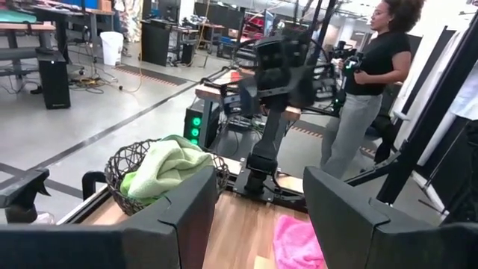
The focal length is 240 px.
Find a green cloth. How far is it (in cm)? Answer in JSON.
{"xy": [175, 158], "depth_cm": 60.2}
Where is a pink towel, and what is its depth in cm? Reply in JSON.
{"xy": [297, 251], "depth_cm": 59.2}
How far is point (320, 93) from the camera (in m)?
0.39
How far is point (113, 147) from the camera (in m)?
2.44
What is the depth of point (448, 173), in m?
2.64
